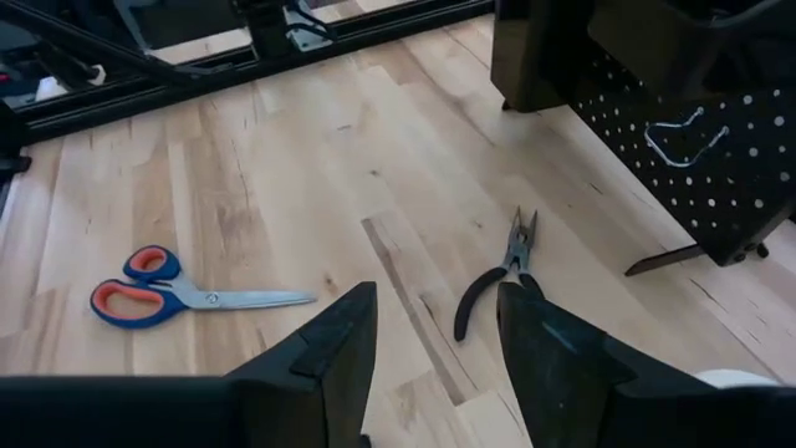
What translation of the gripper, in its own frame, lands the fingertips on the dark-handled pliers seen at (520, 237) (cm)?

right: 10.2, then down: 8.7, then forward: 25.3

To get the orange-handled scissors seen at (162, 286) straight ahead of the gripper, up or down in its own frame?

down

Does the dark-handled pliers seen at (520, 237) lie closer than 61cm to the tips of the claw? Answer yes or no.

Yes

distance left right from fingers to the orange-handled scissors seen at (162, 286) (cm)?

left: 22.6

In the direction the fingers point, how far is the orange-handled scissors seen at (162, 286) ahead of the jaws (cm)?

22.2

